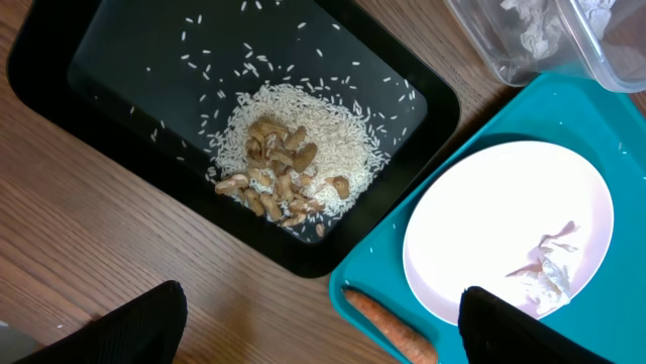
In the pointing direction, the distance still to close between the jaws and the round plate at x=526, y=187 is 188 mm.
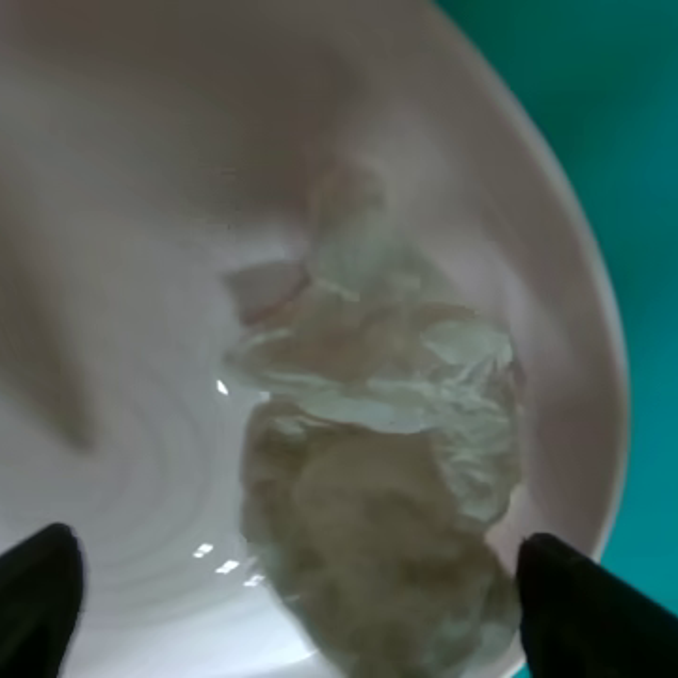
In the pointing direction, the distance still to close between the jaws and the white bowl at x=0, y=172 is 15 mm.
